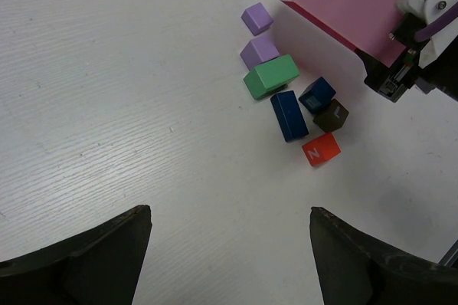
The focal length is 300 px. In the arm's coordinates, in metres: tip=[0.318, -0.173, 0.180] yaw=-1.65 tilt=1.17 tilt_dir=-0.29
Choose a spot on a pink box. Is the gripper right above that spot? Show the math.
Pink box: pixel (360, 19)
Going straight down, the gripper lands at: (161, 232)
Offset right in the picture: about 0.177 m
Offset up in the picture: about 0.225 m
Picture right, in the arm's axes = (cos(yaw), sin(yaw)) = (cos(-1.65), sin(-1.65)) = (-0.079, -0.997)
Picture up, in the arm's axes = (-sin(yaw), cos(yaw)) = (0.997, -0.079)
Move = offset right * picture right + offset up * picture up = 0.177 * (-0.079, -0.997) + 0.225 * (0.997, -0.079) = (0.210, -0.194) m
Target = tip + move = (0.318, -0.173) + (0.210, -0.194) = (0.528, -0.367) m
Distance to move = sqrt(0.210^2 + (-0.194)^2) = 0.286 m
Lined up (within 0.02 m)? 0.286 >= 0.02, so no
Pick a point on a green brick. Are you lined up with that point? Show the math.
Green brick: pixel (269, 76)
Going straight down, the gripper lands at: (161, 232)
Offset right in the picture: about 0.107 m
Offset up in the picture: about 0.180 m
Picture right, in the arm's axes = (cos(yaw), sin(yaw)) = (cos(-1.65), sin(-1.65)) = (-0.079, -0.997)
Picture up, in the arm's axes = (-sin(yaw), cos(yaw)) = (0.997, -0.079)
Move = offset right * picture right + offset up * picture up = 0.107 * (-0.079, -0.997) + 0.180 * (0.997, -0.079) = (0.171, -0.121) m
Target = tip + move = (0.318, -0.173) + (0.171, -0.121) = (0.489, -0.294) m
Distance to move = sqrt(0.171^2 + (-0.121)^2) = 0.209 m
Lined up (within 0.02 m)? 0.209 >= 0.02, so no
